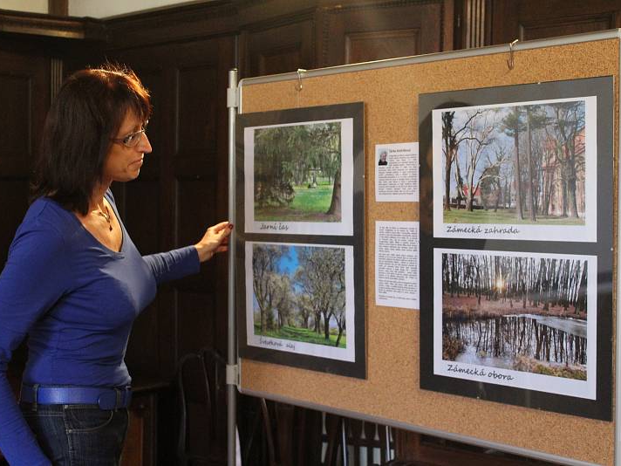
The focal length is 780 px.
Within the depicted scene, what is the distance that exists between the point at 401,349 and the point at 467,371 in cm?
19

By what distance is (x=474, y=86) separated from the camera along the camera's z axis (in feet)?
5.75

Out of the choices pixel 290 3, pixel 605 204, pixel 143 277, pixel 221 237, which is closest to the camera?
pixel 605 204

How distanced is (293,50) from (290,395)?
4.21 ft

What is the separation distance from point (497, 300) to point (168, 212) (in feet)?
6.33

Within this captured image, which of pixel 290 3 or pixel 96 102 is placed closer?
pixel 96 102

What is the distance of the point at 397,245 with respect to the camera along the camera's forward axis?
1.90m

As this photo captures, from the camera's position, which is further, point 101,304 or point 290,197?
point 290,197

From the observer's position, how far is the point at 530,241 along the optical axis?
5.44 feet

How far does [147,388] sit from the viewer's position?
10.5ft

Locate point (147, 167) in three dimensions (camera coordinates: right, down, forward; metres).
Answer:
(-0.71, -0.28, 3.40)

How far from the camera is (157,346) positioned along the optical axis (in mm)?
3420

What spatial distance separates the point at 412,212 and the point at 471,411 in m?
0.48

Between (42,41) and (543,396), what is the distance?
2786 mm

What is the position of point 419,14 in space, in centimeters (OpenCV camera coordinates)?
(35, -69, 245)

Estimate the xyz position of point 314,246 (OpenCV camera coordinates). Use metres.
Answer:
(0.01, 0.04, 2.08)

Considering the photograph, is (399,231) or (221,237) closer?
(399,231)

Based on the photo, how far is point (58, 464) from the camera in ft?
5.45

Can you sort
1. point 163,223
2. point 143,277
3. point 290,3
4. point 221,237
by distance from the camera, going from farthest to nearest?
point 163,223 > point 290,3 > point 221,237 > point 143,277

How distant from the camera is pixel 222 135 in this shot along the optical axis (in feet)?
10.3

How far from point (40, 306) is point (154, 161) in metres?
1.86

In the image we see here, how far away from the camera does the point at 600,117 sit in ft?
5.15

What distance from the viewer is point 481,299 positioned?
1740mm
